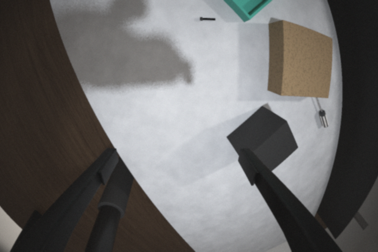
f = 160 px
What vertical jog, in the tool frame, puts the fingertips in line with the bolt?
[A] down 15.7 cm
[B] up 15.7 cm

B

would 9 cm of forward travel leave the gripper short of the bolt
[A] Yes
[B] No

A

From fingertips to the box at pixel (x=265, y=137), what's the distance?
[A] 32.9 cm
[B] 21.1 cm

B

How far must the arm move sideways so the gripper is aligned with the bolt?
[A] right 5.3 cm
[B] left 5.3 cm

A

